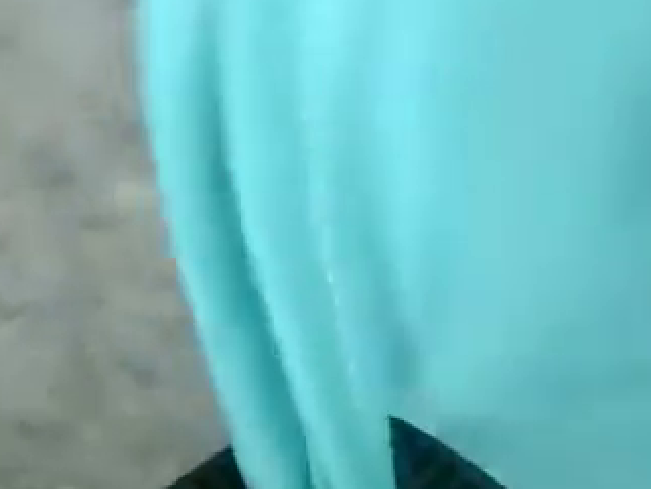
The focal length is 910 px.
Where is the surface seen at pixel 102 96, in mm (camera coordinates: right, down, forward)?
(-25, -16, 105)

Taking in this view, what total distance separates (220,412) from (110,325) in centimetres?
1.8

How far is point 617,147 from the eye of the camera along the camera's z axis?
0.364 ft

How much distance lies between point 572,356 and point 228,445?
4.8 cm

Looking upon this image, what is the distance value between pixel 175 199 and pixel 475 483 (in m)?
0.050

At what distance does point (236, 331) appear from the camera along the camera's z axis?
11.2cm

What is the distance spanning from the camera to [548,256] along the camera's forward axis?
115 mm

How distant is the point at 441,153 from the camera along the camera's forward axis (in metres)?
0.108

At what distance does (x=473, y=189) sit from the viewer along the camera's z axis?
110 mm

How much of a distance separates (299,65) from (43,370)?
49 mm

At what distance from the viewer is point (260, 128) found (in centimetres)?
10.6

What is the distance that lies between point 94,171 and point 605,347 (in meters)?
0.069

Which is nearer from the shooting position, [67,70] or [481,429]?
[67,70]

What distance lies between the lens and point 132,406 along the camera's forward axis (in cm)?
12.0

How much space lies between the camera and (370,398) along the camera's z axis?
117 mm

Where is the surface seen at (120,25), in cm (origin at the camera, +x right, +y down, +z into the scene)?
(-2.2, -2.4, 10.2)

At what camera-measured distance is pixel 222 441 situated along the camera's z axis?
12.3 cm

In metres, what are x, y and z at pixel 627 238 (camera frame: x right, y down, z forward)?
(0.039, -0.001, 0.115)

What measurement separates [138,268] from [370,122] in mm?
33
